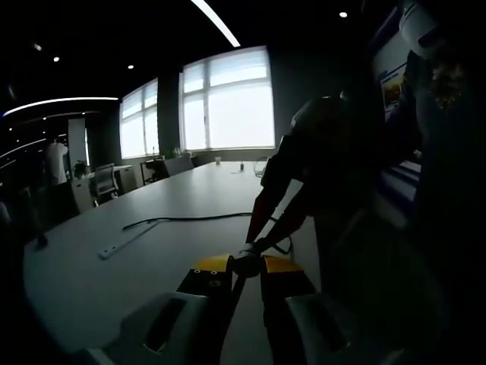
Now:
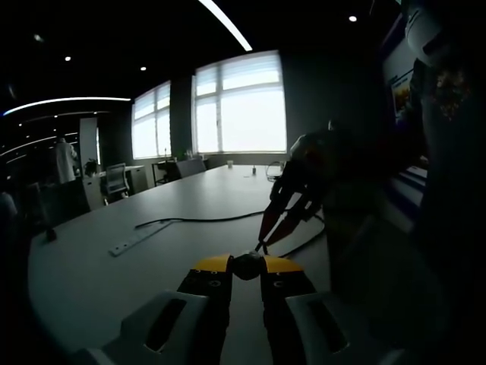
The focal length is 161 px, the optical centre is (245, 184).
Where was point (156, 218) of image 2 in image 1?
[145, 218]
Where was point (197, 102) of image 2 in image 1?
[185, 99]
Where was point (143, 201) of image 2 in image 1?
[132, 201]
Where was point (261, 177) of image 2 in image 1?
[249, 173]
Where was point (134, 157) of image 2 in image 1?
[123, 157]
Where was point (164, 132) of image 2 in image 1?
[152, 131]
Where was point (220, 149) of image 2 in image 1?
[208, 146]
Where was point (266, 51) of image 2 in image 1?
[254, 47]
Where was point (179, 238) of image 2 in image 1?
[167, 238]
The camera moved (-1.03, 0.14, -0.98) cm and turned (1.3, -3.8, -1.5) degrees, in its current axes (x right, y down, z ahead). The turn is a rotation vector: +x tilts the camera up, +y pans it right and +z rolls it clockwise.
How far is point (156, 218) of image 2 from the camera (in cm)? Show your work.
In image 1: (145, 218)
Lens distortion: too large to triangulate
Estimated depth ≈ 62.7 cm
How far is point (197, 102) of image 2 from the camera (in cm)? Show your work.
In image 1: (185, 99)
Lens distortion: too large to triangulate
Estimated depth ≈ 289.8 cm
